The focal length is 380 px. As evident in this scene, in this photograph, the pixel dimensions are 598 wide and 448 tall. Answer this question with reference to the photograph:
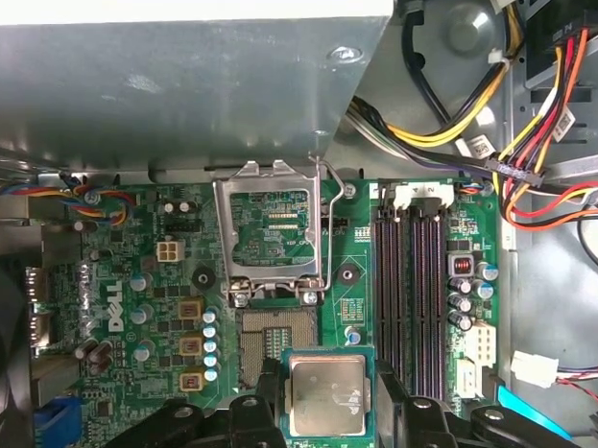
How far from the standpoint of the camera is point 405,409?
0.106 meters

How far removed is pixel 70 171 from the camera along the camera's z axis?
0.648ft

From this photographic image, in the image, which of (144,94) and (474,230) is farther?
(474,230)

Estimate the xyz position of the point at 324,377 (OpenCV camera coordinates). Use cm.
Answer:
(1.0, 6.2, 15.1)

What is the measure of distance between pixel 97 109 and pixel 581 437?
29.1cm

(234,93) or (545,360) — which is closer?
(234,93)

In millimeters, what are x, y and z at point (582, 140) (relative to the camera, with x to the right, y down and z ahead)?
(153, -45, 202)

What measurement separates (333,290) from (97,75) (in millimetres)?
149

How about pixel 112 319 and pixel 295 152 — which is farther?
pixel 112 319

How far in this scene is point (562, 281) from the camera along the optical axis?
0.710 feet

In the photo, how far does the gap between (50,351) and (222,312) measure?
90mm

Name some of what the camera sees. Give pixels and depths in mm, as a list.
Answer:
- grey power supply (187, 82): 80 mm
- load plate (274, 221): 196 mm
- motherboard (168, 313): 195 mm
- open socket (277, 331): 194 mm
- cpu (327, 392): 151 mm

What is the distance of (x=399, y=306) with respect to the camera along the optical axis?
193 mm

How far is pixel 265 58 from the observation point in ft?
0.227

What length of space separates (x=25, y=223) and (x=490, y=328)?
22.3 cm

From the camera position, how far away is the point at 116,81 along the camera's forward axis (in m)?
0.079

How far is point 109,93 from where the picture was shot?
0.283ft

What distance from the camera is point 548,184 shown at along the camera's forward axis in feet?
0.607
